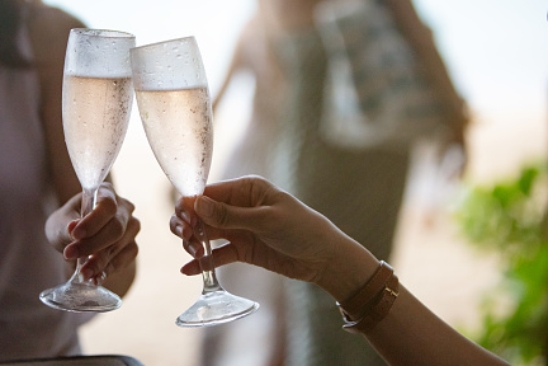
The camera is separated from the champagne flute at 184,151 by 0.842 meters.
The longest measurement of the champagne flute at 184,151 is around 0.210 meters.
